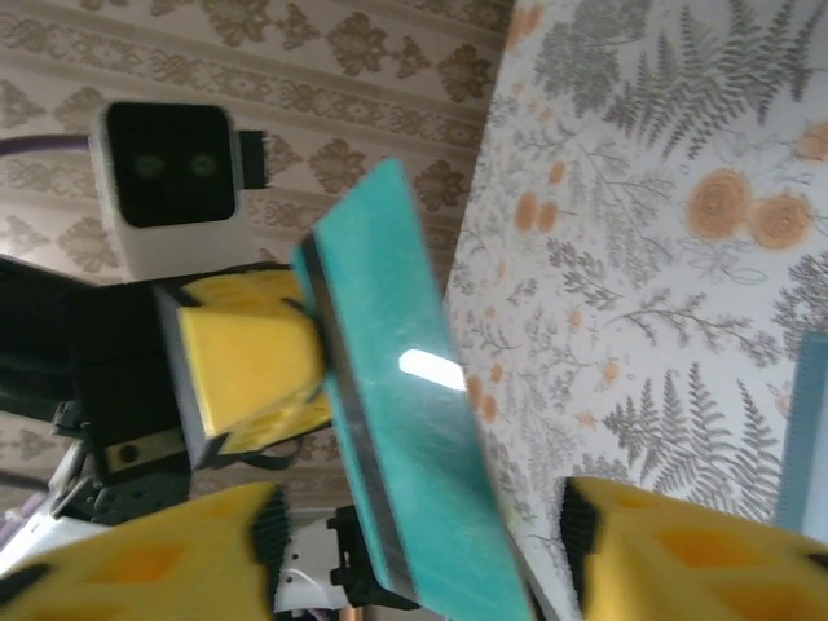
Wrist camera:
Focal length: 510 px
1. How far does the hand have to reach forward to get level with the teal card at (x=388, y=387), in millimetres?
17 mm
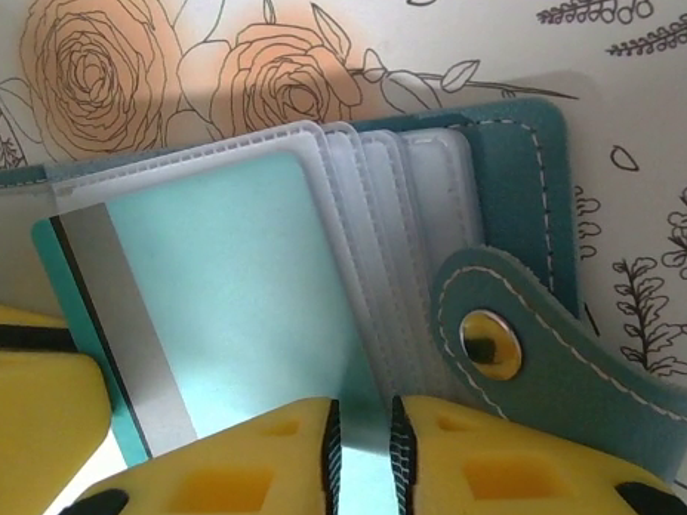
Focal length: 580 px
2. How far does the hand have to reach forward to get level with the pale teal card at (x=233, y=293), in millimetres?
8 mm
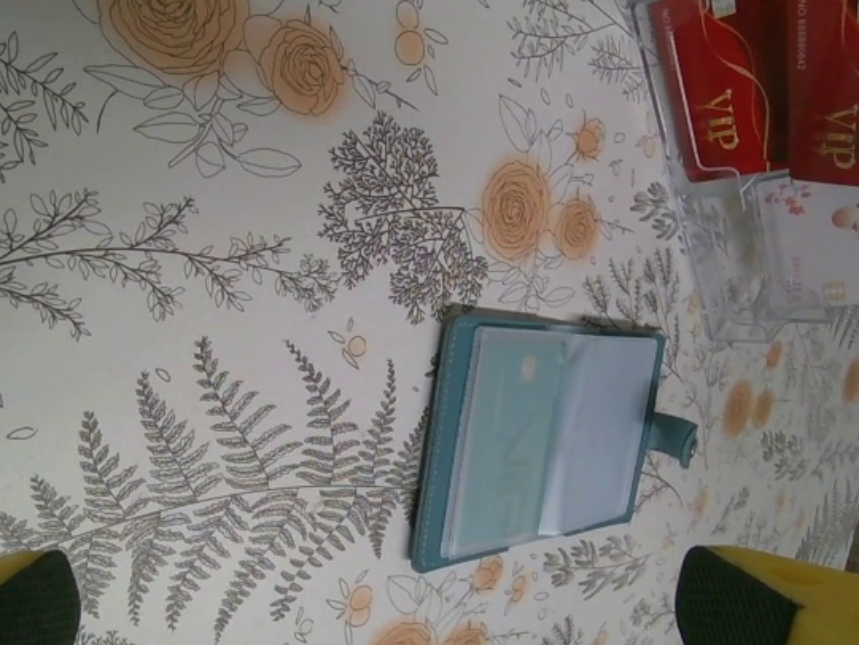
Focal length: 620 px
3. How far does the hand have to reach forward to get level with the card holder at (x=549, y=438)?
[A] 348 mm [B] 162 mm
B
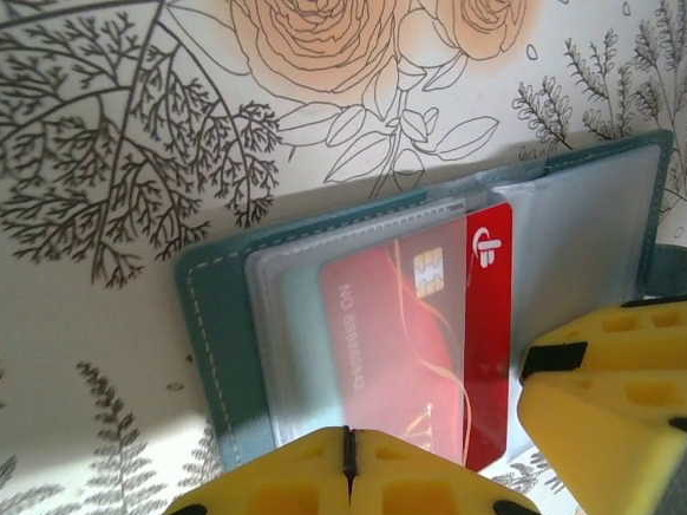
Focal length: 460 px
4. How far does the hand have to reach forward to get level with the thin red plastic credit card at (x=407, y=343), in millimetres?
25 mm
